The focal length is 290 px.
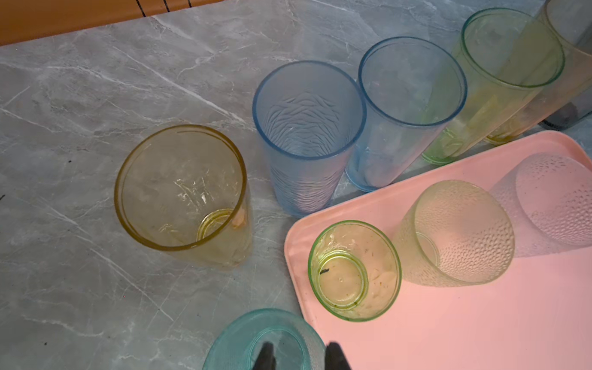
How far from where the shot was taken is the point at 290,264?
293 millimetres

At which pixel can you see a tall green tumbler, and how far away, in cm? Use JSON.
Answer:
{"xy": [512, 47], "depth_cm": 26.4}

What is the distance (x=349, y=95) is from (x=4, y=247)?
380 millimetres

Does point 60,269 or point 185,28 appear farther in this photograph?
point 185,28

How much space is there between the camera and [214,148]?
0.709 feet

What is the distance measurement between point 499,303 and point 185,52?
1.587 ft

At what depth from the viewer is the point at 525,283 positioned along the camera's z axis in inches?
11.57

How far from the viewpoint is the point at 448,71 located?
23.1 cm

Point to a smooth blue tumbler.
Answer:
(413, 89)

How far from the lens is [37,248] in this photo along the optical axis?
0.309 m

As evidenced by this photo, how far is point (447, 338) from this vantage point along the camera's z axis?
0.273 metres

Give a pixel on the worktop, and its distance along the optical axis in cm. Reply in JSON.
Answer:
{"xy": [33, 255], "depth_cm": 30.6}

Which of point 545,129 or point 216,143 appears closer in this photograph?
point 216,143

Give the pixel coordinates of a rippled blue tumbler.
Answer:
(308, 122)

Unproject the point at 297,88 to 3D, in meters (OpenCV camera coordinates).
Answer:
(0.002, -0.074, 0.239)

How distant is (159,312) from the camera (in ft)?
0.934

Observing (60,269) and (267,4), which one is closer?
(60,269)

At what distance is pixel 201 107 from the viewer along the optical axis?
1.253 feet

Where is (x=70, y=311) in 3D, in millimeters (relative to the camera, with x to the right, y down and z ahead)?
(-221, 117, 285)

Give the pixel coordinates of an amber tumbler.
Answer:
(181, 188)

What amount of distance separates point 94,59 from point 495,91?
48.2cm

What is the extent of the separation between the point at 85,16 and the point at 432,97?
505 mm
